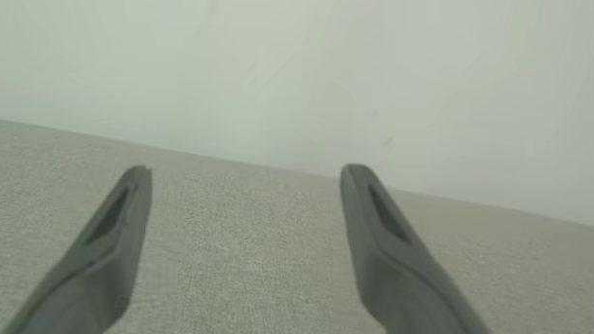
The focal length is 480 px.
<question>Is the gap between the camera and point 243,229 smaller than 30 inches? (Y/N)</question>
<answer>Y.</answer>
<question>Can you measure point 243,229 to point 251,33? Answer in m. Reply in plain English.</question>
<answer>In the real scene, point 243,229 and point 251,33 are separated by 0.310 meters, point to point.</answer>
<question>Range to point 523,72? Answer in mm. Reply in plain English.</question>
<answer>Relative to the camera, point 523,72 sits at a depth of 653 millimeters.</answer>
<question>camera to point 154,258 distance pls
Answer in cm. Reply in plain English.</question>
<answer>Point 154,258 appears at a camera distance of 29.3 centimeters.</answer>
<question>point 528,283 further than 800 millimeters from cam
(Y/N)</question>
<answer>N.</answer>
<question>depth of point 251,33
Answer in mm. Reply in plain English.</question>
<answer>The camera is separated from point 251,33 by 577 millimeters.</answer>
